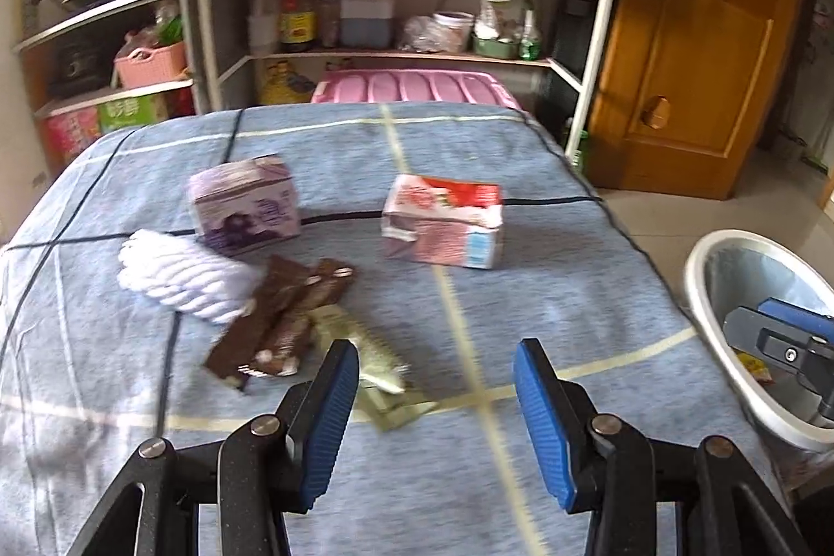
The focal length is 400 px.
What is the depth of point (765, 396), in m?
0.182
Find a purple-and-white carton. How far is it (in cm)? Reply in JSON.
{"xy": [245, 203], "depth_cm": 23.6}
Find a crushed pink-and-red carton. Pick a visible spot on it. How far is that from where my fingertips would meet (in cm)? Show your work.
Where the fingertips would meet: at (438, 348), depth ≈ 13.1 cm
Crushed pink-and-red carton: at (442, 220), depth ≈ 24.1 cm
Forward = object depth − fingertip depth = 24.1 − 13.1 = 11.0 cm
Right of the fingertips ≈ 0.2 cm
Down from the fingertips ≈ -5.0 cm
Total distance = √(forward² + right² + down²) = √(11.0² + 0.2² + (-5.0)²) = 12.1 cm
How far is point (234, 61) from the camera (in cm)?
97.0
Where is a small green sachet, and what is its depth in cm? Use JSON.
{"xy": [379, 375], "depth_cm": 18.5}
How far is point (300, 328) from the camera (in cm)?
20.0
